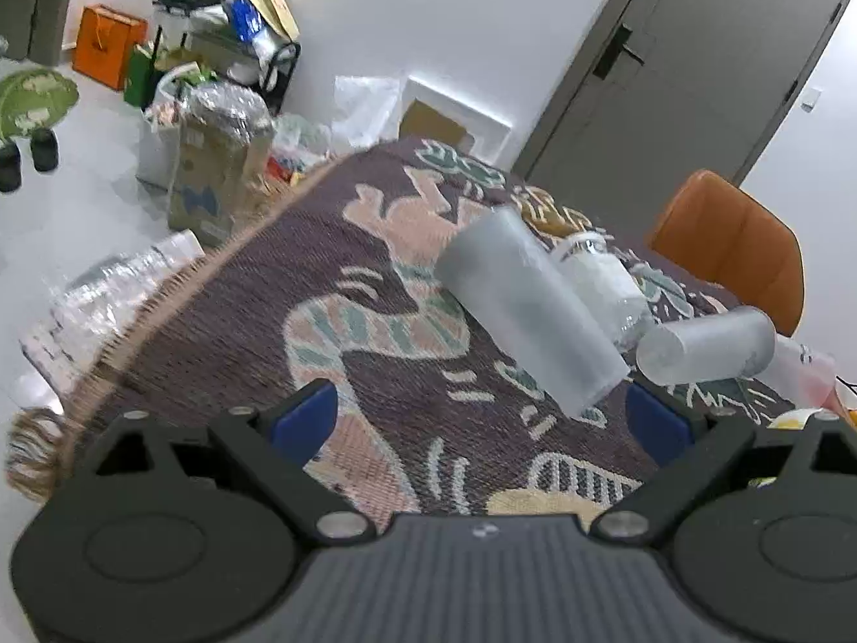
Prompt: Would a ruler show the frosted cup at (500, 273) as wider than 100 millimetres? (Y/N)
Response: N.

Prompt: Which of the dark handle at (622, 31) and the frosted cup at (500, 273) is the camera farther from?
Response: The dark handle.

Prompt: Give me a length estimate for the frosted cup at (500, 273).
Response: 153 millimetres.

Prompt: How far from the frosted cup at (500, 273) is the dark handle at (622, 31)?
Response: 1635 millimetres.

